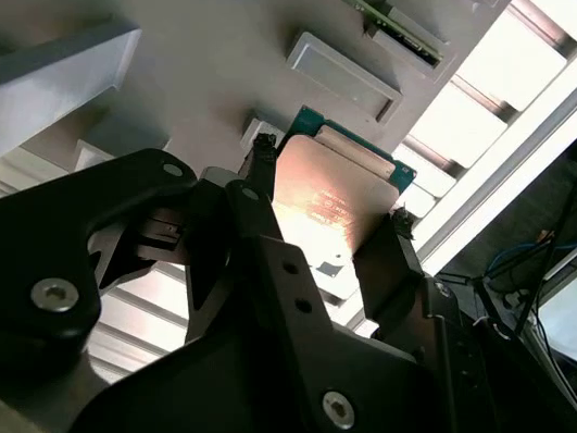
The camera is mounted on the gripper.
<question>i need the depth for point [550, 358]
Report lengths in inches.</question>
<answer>39.9 in.</answer>
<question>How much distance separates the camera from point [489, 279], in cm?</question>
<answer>118.0 cm.</answer>
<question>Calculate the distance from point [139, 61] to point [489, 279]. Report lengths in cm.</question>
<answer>117.8 cm.</answer>
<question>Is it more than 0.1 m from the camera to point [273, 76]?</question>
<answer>Yes.</answer>
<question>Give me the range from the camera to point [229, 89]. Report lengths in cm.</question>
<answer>22.3 cm.</answer>
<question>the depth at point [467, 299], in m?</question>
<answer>1.268 m.</answer>
